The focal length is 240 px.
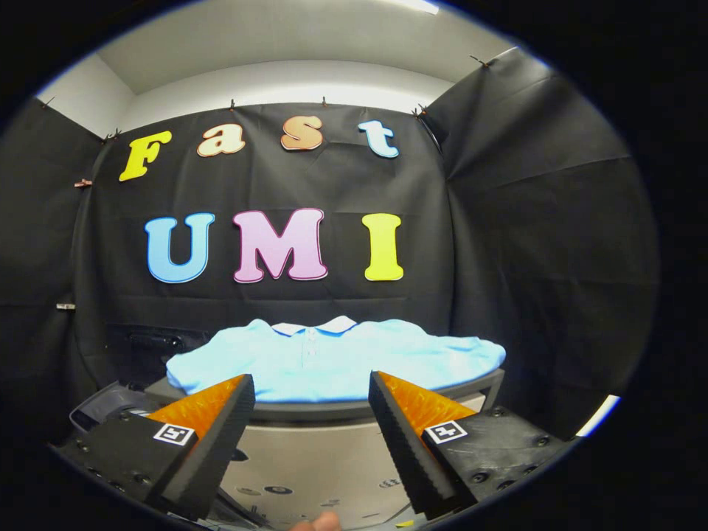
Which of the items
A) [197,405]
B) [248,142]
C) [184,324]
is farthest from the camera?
[248,142]

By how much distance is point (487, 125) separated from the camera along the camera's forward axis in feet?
2.028

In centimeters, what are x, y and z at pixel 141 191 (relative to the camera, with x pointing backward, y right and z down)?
(-57.7, -74.3, -32.7)

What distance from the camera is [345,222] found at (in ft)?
2.297

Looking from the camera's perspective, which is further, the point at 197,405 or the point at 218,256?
the point at 218,256

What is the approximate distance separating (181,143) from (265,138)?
347 mm

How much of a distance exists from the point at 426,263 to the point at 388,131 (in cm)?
58.6

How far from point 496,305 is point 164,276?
3.516ft

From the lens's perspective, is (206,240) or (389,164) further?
(389,164)

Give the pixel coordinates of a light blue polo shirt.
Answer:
(330, 358)

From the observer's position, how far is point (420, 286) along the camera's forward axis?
0.718m

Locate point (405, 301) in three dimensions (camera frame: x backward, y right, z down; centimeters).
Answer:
(-70.3, 15.7, 12.0)

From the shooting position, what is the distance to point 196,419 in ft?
0.229

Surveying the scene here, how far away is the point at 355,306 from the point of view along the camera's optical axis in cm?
67.3

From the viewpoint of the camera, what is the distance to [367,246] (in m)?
0.703

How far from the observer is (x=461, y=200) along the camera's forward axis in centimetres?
79.2

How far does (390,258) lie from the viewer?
717 mm

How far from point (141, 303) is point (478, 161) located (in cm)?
125.3
